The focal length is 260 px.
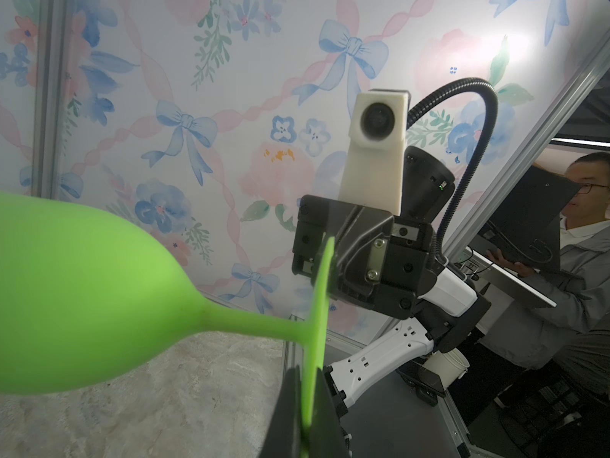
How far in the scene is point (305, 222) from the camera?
0.672 feet

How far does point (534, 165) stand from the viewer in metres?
0.738

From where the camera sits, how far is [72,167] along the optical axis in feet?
2.122

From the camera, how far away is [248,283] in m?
0.762

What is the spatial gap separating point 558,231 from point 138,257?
3.484 feet

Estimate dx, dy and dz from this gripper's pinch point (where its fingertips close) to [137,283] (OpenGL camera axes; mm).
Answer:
(-65, 33, -9)

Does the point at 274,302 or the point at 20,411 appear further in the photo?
the point at 274,302

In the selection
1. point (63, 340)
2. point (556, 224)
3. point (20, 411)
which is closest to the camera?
point (63, 340)

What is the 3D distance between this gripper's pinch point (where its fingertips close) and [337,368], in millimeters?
427

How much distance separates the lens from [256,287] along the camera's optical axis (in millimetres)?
766

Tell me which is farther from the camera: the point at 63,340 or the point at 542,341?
the point at 542,341

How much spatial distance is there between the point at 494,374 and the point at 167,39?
1678mm

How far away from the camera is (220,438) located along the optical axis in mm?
445

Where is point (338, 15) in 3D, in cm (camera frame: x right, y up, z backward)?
(6.5, 39.4, -51.7)

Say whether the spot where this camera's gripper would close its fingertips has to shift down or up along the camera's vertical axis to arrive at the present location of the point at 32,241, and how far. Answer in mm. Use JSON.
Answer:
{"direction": "up", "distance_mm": 49}

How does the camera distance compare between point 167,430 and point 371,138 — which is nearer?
point 371,138

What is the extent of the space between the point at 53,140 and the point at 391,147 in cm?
80.4

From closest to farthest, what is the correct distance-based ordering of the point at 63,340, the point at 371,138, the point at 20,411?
the point at 63,340, the point at 371,138, the point at 20,411

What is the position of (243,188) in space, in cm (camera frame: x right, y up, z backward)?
(-15.7, 9.5, -65.5)

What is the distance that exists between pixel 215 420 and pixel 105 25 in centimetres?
77.3

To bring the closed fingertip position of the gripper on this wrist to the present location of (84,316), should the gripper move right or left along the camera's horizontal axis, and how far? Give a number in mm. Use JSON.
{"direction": "left", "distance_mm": 78}

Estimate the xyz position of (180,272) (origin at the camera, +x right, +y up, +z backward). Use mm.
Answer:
(-58, -19, -118)

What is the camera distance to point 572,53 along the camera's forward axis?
1.794 feet

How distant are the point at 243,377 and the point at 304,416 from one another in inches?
22.36

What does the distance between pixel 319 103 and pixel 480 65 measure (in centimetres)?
34.3

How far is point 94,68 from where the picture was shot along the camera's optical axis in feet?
1.868

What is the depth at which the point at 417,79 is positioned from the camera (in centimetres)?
55.6
